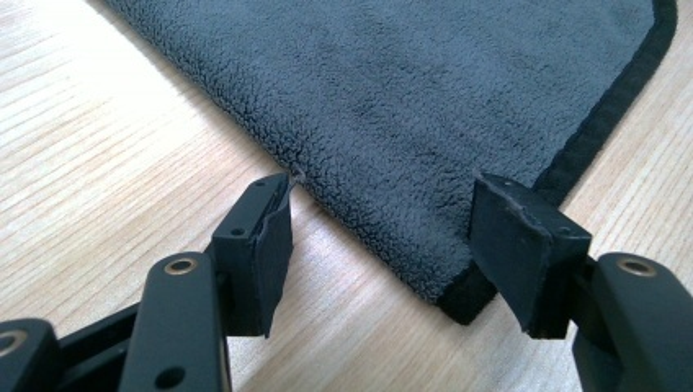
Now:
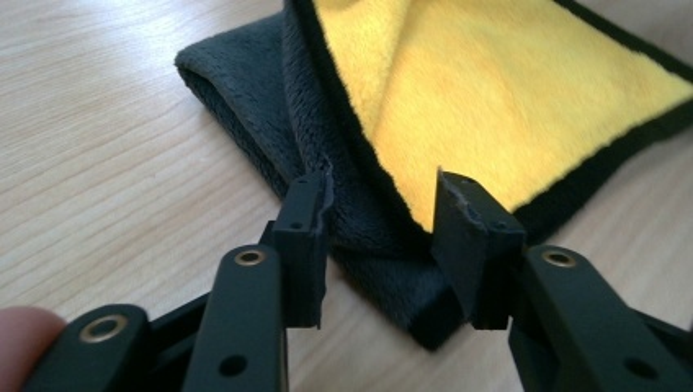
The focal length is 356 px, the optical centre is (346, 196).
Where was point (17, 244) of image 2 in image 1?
out of view
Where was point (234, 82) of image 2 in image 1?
out of view
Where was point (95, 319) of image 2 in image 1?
on the gripper
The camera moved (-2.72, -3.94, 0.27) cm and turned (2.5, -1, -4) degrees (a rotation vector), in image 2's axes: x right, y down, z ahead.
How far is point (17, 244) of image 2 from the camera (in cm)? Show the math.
In image 1: out of view, so can't triangulate
Depth ≈ 12.3 cm
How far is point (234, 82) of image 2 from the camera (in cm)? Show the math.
In image 1: out of view, so can't triangulate
Depth ≈ 13.2 cm
